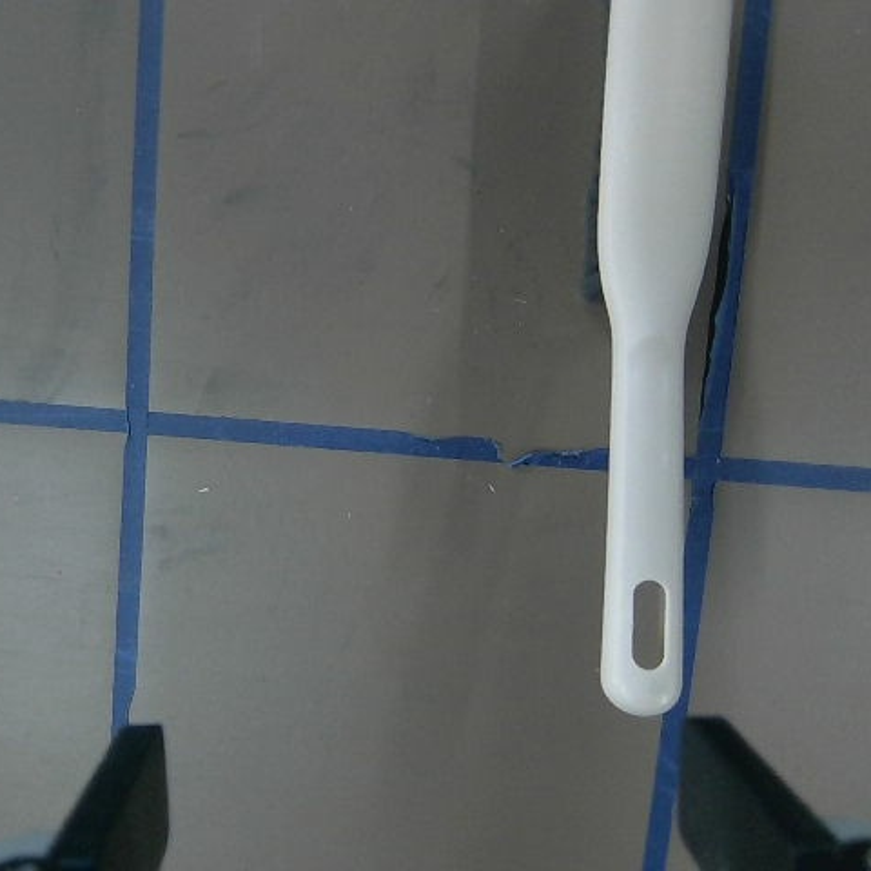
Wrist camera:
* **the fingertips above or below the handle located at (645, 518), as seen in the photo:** Below
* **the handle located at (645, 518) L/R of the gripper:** Right
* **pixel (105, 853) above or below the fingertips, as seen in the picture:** Below
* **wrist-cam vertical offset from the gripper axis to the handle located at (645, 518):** 2.2 centimeters up
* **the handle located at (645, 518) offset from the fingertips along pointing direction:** 11.4 centimeters
